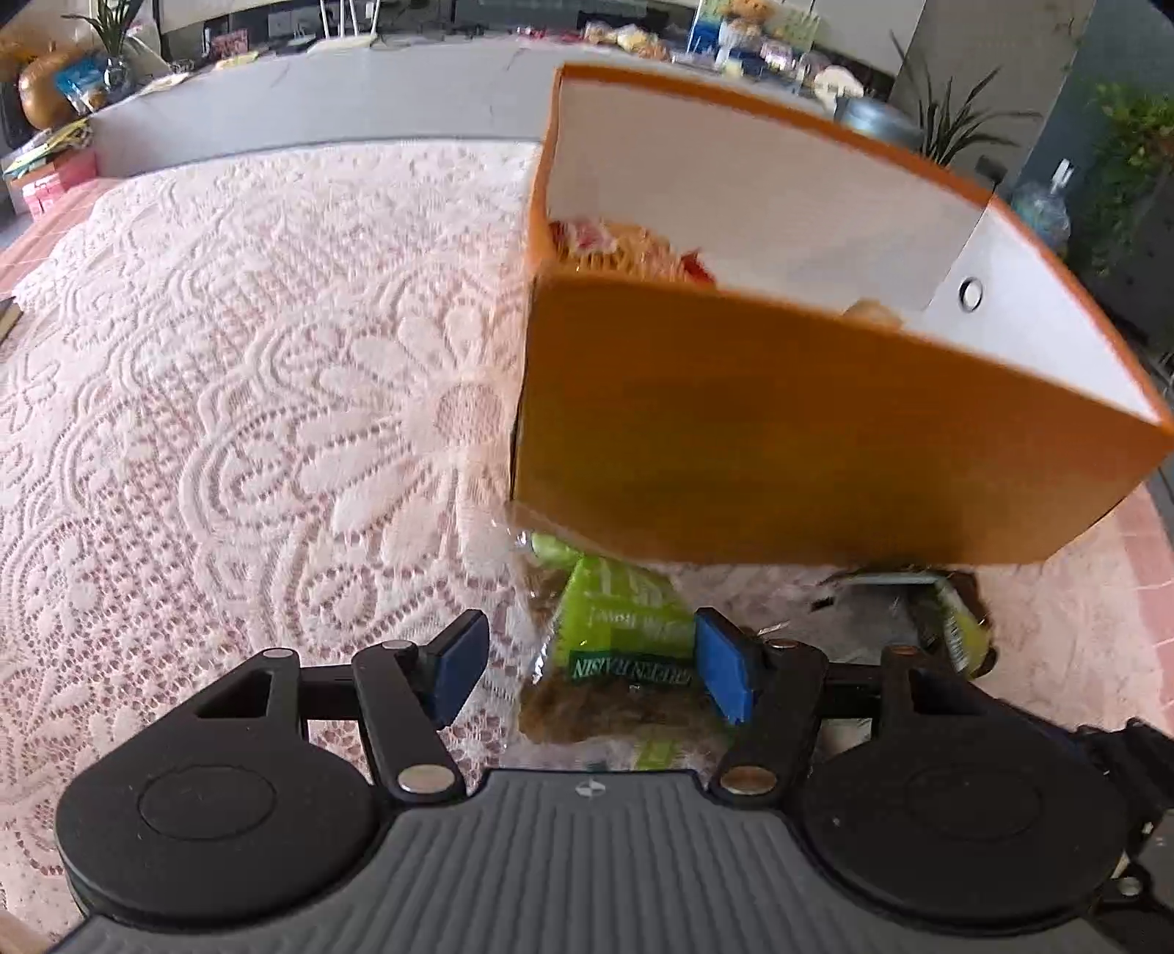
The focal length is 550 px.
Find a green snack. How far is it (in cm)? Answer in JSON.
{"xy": [625, 624], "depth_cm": 13.7}
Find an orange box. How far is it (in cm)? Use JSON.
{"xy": [735, 422], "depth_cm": 13.3}
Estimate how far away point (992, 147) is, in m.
1.42
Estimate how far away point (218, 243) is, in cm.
27.6
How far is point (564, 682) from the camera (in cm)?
13.3
